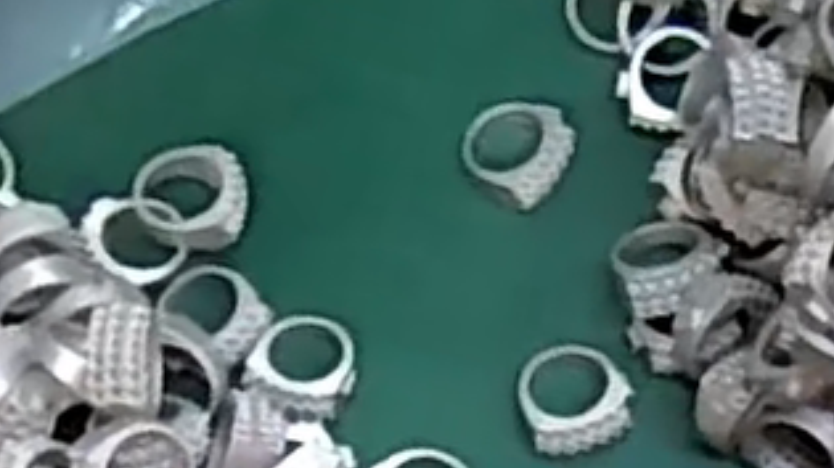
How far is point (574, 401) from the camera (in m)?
0.350
